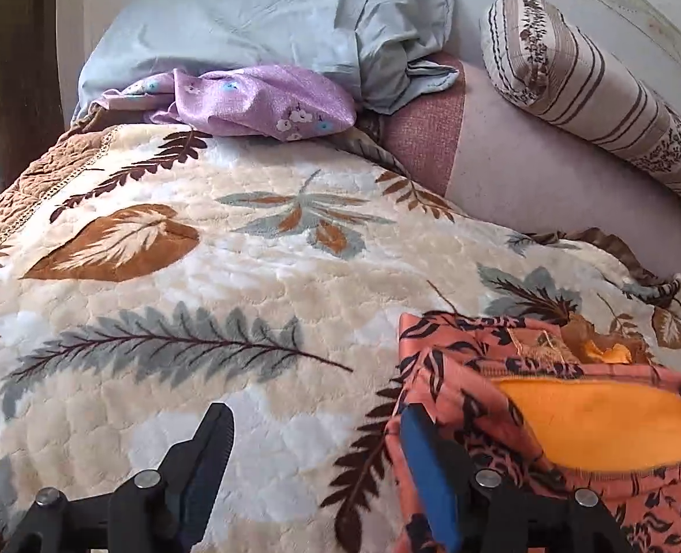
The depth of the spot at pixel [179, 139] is 39.9 cm.
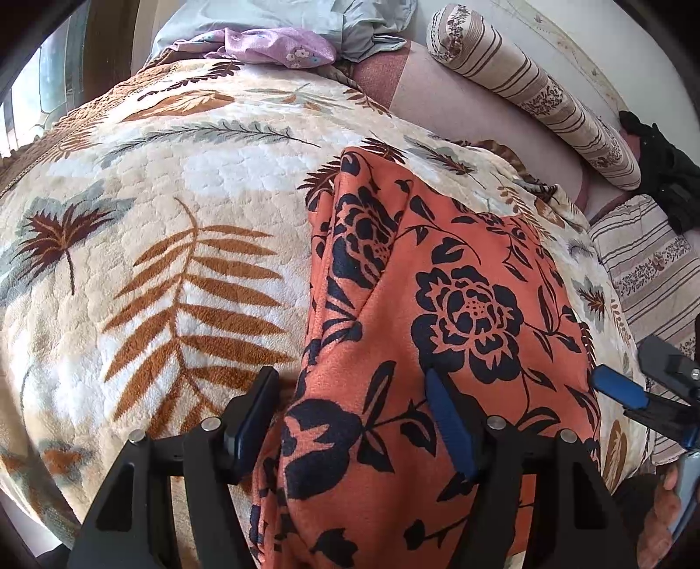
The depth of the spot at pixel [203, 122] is 23.1 cm.
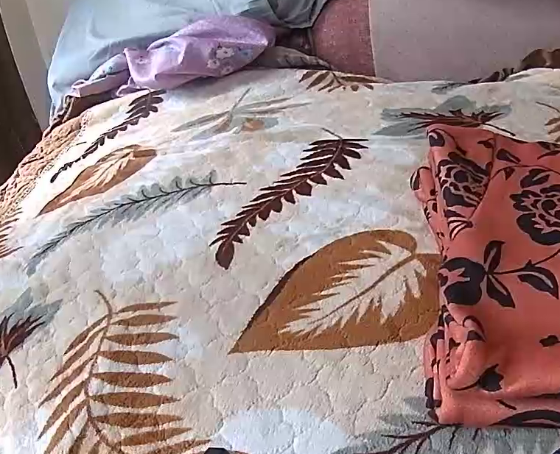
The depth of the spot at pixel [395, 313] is 26.4 cm.
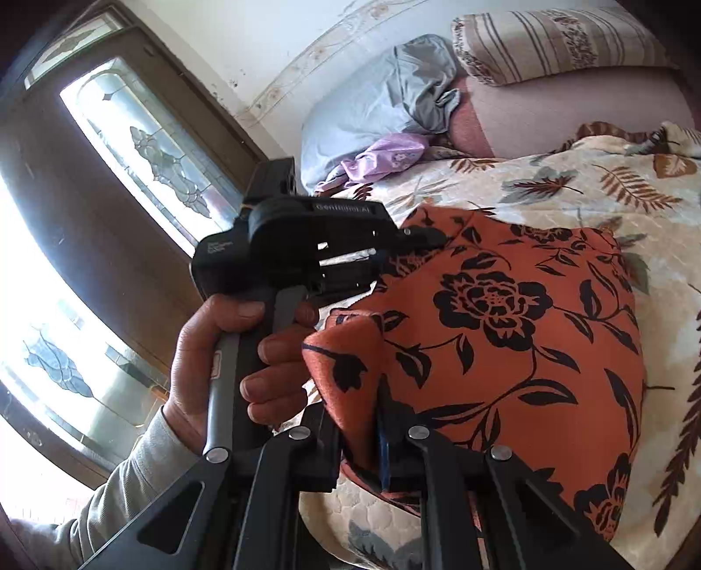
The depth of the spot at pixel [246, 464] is 6.8 cm.
